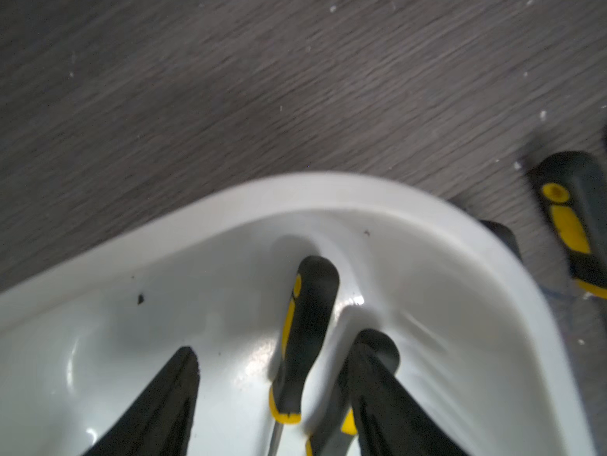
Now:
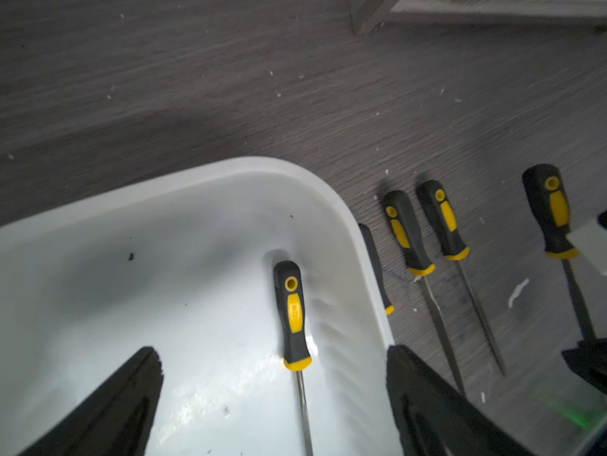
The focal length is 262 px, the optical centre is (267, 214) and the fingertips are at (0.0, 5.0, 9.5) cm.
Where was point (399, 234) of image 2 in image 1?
[568, 229]
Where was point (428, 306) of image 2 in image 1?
out of view
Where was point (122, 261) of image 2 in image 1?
[131, 306]
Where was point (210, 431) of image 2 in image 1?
out of view
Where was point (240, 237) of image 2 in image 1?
[288, 265]
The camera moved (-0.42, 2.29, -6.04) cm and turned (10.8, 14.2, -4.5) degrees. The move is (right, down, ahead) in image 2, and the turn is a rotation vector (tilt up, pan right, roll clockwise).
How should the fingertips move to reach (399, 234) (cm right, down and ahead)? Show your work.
Match in image 1: (568, 229)
Lens distortion: small
Without the rotation = (568, 229) rotated by (-10.8, -14.2, 4.5) degrees = (452, 289)
Shift in y = 289 - 234 = 55 px
Pixels from centre = 289 - 214 = 75 px
Depth = (focal length * move down - pixels from centre * move ahead) / shift = (262 * 2.29 - 75 * (-6.04)) / 55 = (599.98 - (-453)) / 55 = 1052.98 / 55 = 19.1 cm
Right of the camera ≈ 9.6 cm
Down from the camera ≈ 1.3 cm
From the fingertips = (right, down, depth) - fingertips = (9.6, 1.3, 19.1) - (0.0, 5.0, 9.5) = (9.6, -3.7, 9.6) cm
Between the fingers? no
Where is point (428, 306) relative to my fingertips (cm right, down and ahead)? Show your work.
Match in image 1: out of view, so can't triangulate
Depth by eye ≈ 20.6 cm
Right of the camera ≈ 12.6 cm
Down from the camera ≈ 6.8 cm
From the fingertips = (right, down, depth) - fingertips = (12.6, 6.8, 20.6) - (0.0, 5.0, 9.5) = (12.6, 1.8, 11.1) cm
Between the fingers? no
